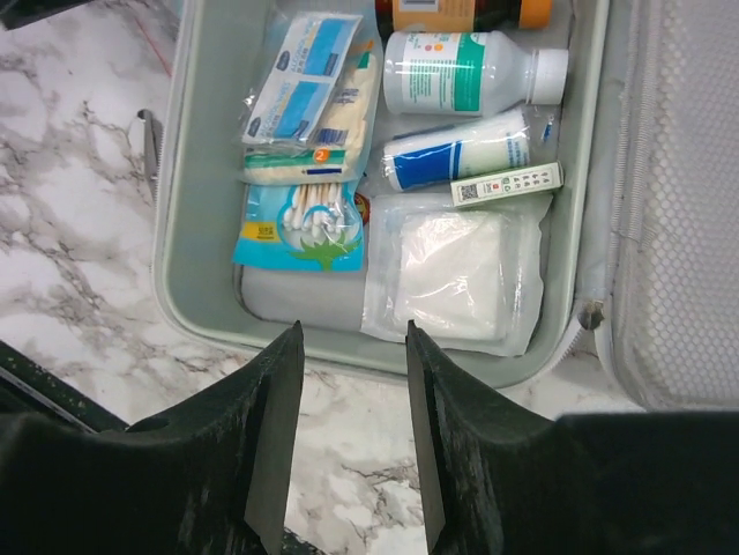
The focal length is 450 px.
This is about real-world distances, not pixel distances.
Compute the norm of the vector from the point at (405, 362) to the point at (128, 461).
7 in.

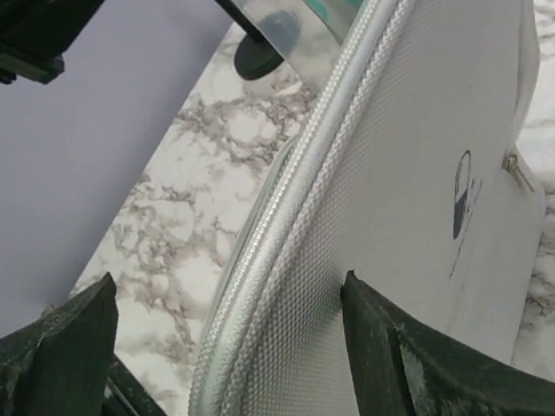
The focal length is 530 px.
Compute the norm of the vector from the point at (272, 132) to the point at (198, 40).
13 in.

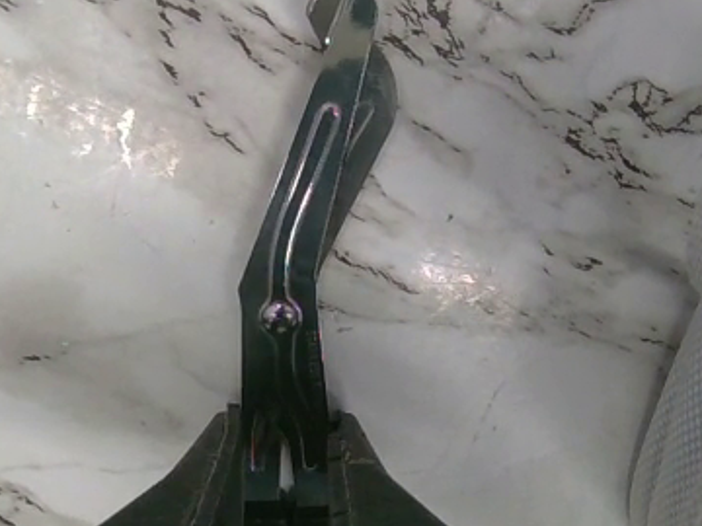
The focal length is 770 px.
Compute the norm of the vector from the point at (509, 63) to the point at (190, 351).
3 in.

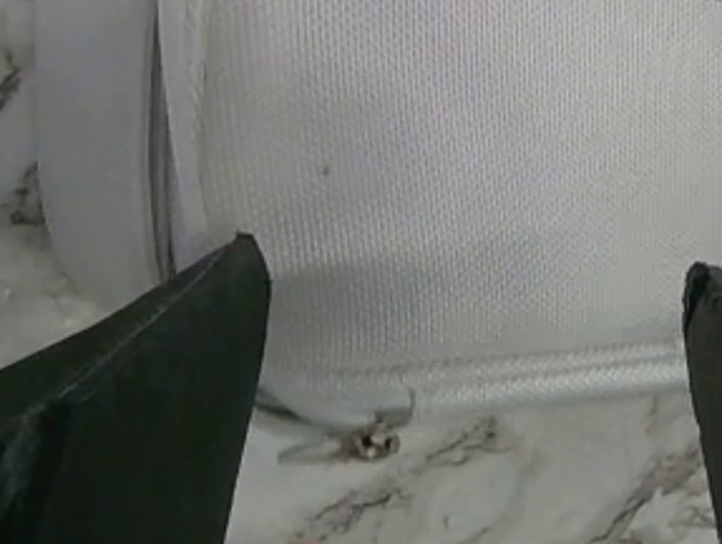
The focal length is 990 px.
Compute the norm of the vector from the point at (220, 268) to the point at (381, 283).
2 in.

